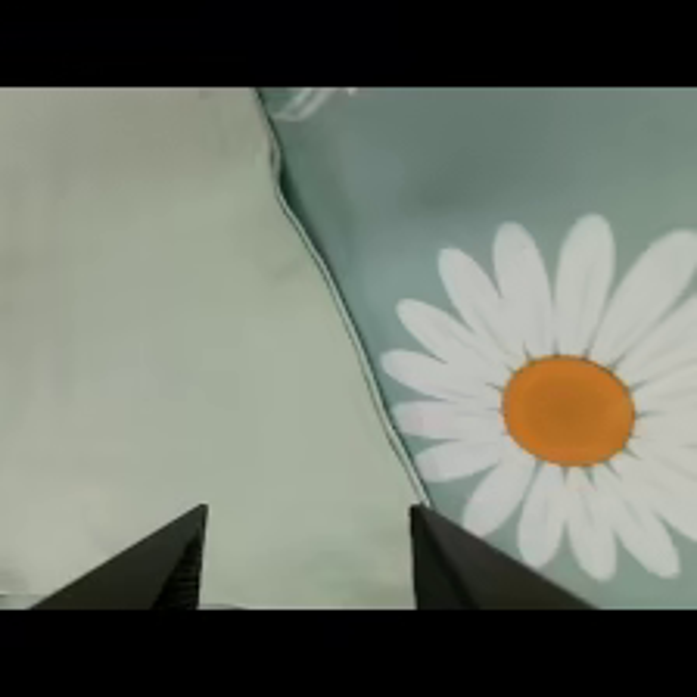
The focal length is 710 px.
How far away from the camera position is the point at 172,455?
0.317 meters

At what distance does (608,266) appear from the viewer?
0.191 m

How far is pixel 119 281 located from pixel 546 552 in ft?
0.621

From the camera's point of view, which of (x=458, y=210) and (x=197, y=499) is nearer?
(x=458, y=210)

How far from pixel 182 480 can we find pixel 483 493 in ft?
0.460

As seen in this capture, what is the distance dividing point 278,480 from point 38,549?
0.651 feet

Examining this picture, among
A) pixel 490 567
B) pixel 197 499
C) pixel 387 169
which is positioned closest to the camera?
pixel 490 567

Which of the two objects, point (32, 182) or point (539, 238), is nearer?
point (539, 238)

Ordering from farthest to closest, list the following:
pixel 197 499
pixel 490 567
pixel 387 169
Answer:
pixel 197 499, pixel 387 169, pixel 490 567

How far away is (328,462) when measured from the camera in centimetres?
27.2

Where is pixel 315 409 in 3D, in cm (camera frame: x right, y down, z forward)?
(0.5, 0.8, 26.4)

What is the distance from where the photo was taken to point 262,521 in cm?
30.4

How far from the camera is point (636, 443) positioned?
0.208 meters

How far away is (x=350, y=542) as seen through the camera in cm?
28.3

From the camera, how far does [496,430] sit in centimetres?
22.9

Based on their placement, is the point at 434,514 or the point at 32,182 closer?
the point at 434,514

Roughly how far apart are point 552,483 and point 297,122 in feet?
0.454

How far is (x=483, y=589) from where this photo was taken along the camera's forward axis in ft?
0.467

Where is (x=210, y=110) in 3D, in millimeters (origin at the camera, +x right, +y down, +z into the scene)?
(-30, -90, 231)

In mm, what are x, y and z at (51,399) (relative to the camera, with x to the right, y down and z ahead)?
(-122, 6, 347)

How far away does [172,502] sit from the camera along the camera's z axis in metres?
0.332

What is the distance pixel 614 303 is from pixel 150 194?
161 millimetres

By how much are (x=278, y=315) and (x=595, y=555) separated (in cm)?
13.3
